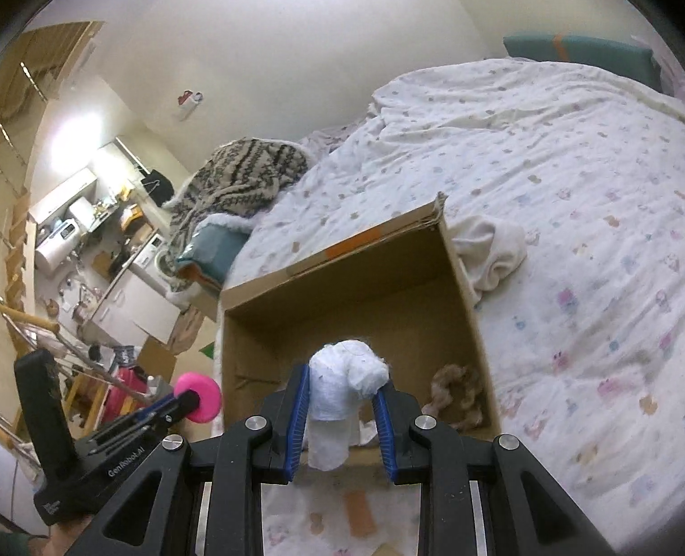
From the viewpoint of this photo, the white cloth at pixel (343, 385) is 11.1 centimeters away.
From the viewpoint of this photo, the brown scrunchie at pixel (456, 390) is 24.9 centimeters away.
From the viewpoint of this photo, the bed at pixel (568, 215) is 28.5 centimeters away.
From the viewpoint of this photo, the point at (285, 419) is 8.0 centimeters away.
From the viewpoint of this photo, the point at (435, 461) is 5.7 centimeters away.
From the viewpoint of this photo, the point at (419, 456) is 6.4 centimeters away.
